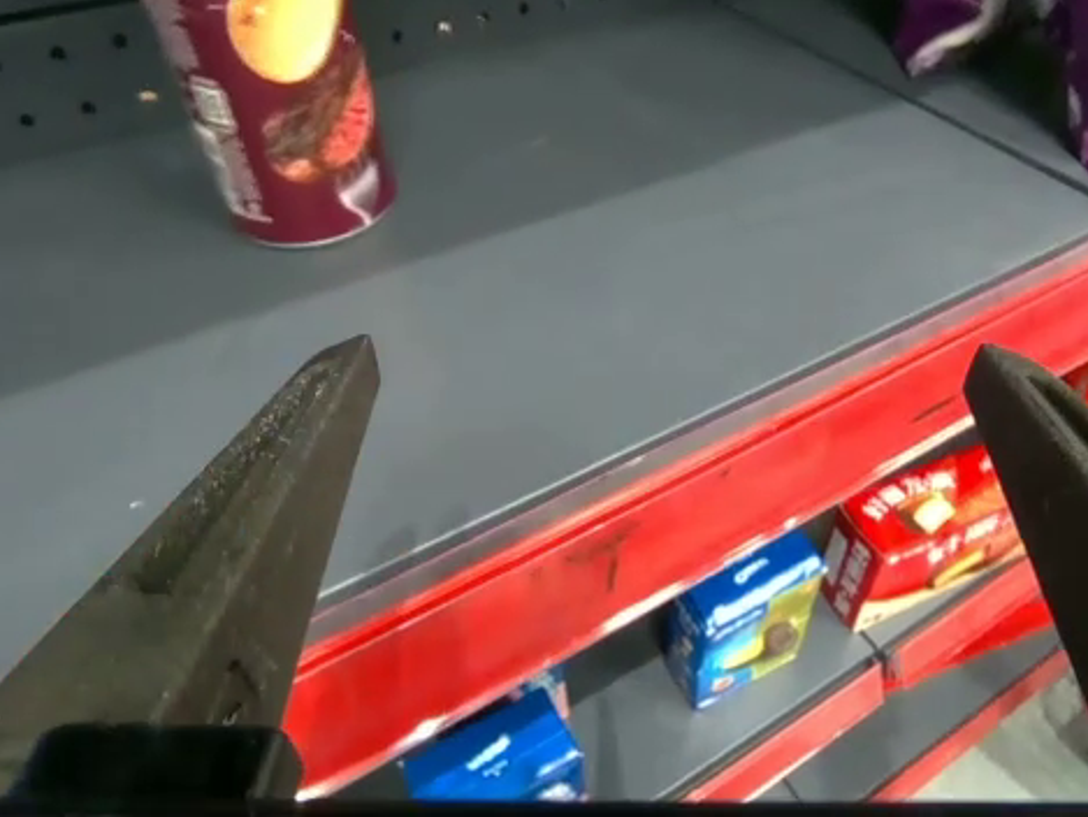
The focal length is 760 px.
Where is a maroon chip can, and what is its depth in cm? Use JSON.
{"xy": [258, 40], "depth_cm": 22.8}
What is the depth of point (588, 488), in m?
0.206
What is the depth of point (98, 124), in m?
0.327
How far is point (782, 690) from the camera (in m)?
0.567
